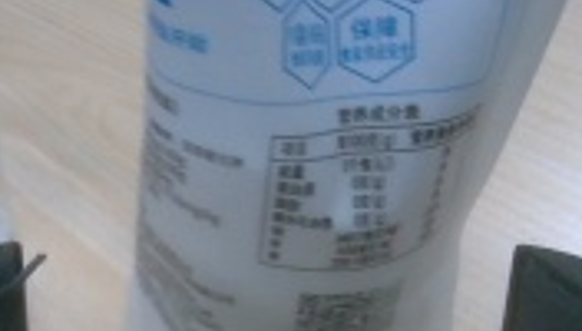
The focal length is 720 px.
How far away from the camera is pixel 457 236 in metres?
0.147

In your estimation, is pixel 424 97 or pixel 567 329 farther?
pixel 424 97

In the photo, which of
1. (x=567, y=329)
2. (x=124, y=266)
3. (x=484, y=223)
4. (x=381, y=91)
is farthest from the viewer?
(x=484, y=223)

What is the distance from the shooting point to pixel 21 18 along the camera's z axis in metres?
0.407

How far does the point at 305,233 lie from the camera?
0.124m

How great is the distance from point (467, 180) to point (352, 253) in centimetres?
2.5

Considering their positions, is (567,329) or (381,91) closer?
(567,329)

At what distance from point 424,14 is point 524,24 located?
0.064ft

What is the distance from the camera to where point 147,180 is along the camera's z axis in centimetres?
13.7

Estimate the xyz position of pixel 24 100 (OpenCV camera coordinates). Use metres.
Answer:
(-0.127, -0.031, 0.334)

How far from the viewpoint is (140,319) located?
0.173 metres

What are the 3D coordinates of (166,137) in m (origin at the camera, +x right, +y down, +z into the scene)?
(-0.021, -0.005, 0.123)

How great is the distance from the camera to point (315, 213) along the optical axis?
0.122 metres

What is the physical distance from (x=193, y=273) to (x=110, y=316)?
0.103 metres

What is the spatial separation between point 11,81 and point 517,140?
0.243 meters

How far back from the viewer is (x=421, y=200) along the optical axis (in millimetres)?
126

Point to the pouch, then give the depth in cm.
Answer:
[325,153], 11.7 cm

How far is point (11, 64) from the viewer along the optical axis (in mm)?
363
